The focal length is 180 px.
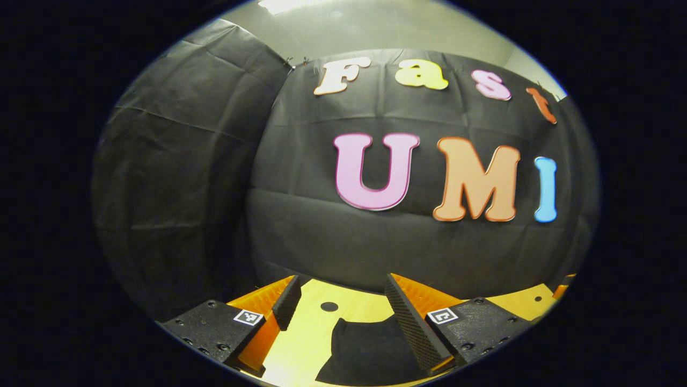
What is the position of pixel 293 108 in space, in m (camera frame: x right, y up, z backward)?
(-0.244, 0.481, -0.712)

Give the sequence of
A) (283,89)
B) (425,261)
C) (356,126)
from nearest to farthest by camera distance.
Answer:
(425,261) → (356,126) → (283,89)

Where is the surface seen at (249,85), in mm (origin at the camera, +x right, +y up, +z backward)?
(-443, 587, -548)

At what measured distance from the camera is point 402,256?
467 millimetres

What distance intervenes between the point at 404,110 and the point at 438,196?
0.366m

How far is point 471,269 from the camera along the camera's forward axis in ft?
1.266

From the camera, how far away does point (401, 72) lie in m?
0.550

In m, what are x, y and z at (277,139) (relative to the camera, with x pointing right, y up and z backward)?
(-0.303, 0.289, -0.698)

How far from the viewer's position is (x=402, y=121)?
520 millimetres

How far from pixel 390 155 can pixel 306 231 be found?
412mm

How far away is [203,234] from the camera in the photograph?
43.6cm

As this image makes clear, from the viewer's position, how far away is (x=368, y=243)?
504 millimetres

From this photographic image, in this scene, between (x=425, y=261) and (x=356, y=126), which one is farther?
(x=356, y=126)

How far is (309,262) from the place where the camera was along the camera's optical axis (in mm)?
556

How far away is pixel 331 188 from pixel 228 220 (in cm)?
45.1

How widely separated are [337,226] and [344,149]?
300mm

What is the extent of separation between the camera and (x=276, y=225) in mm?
616

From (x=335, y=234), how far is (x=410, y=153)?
0.383 metres

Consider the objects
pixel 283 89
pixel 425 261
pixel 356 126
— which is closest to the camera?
pixel 425 261

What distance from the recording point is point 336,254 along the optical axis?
531 mm

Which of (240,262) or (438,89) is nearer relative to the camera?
(438,89)

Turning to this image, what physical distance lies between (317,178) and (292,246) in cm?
30.1

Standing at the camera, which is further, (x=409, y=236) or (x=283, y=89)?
(x=283, y=89)
